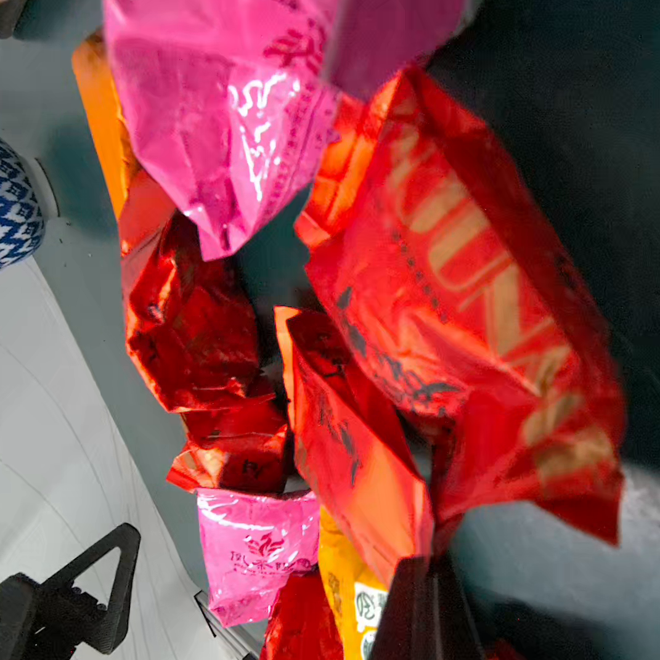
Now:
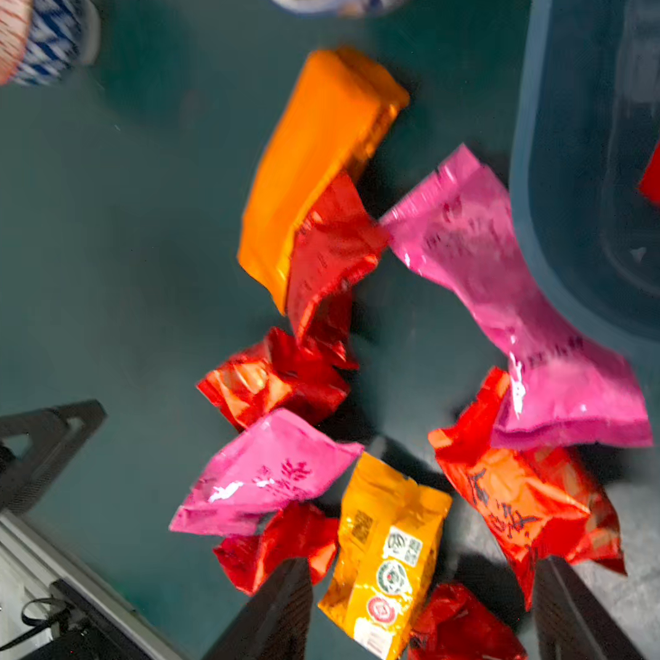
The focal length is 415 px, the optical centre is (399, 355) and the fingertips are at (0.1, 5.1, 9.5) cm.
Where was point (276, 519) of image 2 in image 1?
[275, 605]
